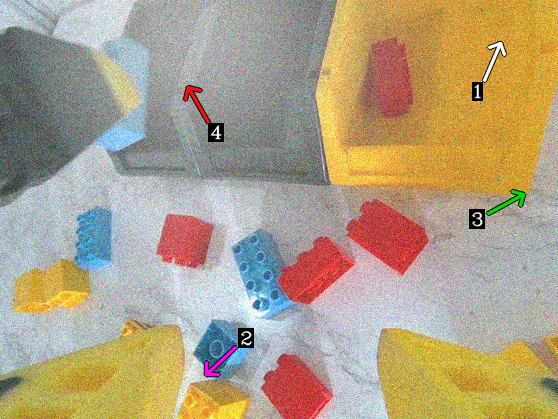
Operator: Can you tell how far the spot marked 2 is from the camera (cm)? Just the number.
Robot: 28.1
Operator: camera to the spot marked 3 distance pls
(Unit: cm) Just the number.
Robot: 19.6
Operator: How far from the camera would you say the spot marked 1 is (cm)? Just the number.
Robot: 25.0
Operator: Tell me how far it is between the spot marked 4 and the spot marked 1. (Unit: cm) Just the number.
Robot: 24.0
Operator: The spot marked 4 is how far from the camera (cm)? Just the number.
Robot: 27.9
